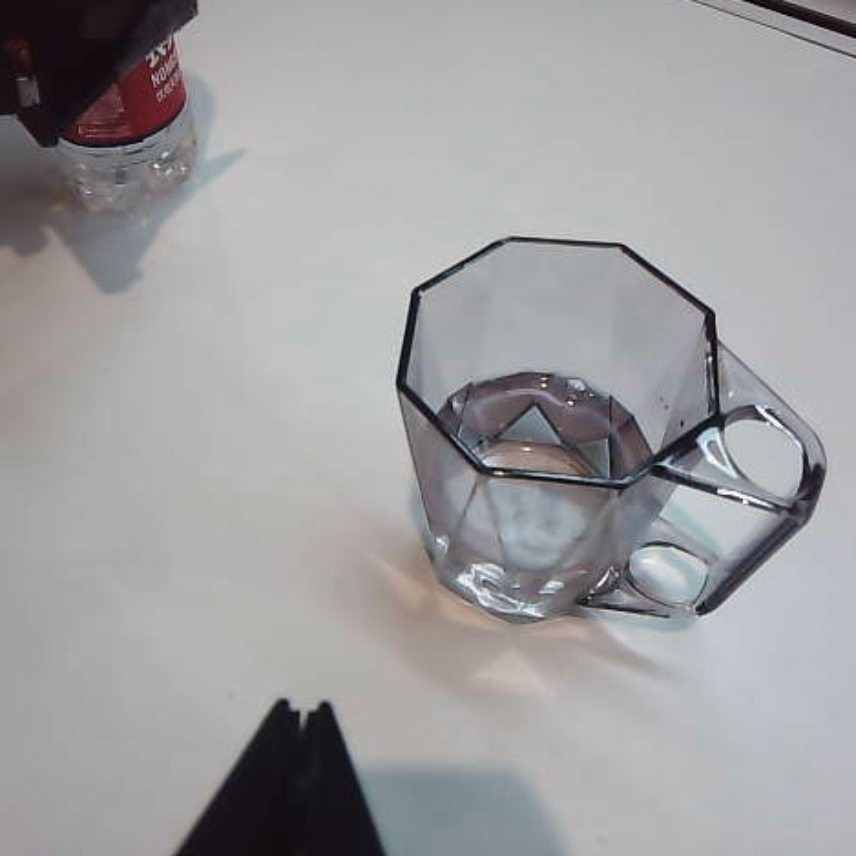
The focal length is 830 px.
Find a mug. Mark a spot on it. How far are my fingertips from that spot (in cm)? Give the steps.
Where the fingertips would meet: at (307, 738), depth ≈ 9.6 cm
Mug: at (606, 462), depth ≈ 28.2 cm
Ahead = object depth - fingertip depth = 28.2 - 9.6 = 18.6 cm
Right of the fingertips ≈ 8.5 cm
Down from the fingertips ≈ -2.1 cm
Distance = sqrt(ahead^2 + right^2 + down^2) = sqrt(18.6^2 + 8.5^2 + (-2.1)^2) = 20.6 cm
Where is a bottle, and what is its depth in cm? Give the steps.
Pixel: (128, 148)
Edge pixels: (78, 194), (185, 99)
Size in the image = sqrt((185 - 78)^2 + (194 - 99)^2) = 143 px
Real size ≈ 6.5 cm
Distance = focal length * real size / size in the image = 830 * 6.5 / 143 = 37.7 cm
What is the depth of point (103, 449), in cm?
31.4
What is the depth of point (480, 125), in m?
0.419
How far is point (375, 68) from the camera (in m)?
0.448
